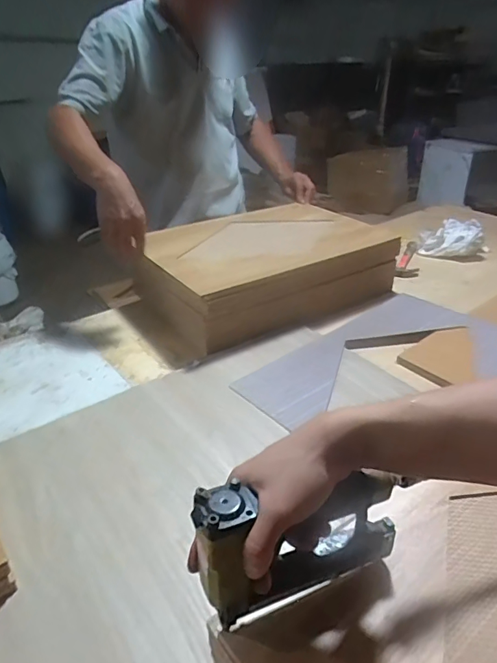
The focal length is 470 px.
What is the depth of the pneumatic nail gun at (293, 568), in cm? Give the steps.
Opposite edges: (195, 538), (395, 538)
True span ≈ 17.1 cm
Span in the image = 395 - 195 = 200 px
Depth = focal length * true span / span in the image = 470 * 17.1 / 200 = 40.2 cm
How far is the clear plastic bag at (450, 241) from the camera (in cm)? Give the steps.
Opposite edges: (417, 241), (484, 240)
True span ≈ 22.5 cm
Span in the image = sqrt((484 - 417)^2 + (241 - 240)^2) = 67 px
Depth = focal length * true span / span in the image = 470 * 22.5 / 67 = 157.8 cm
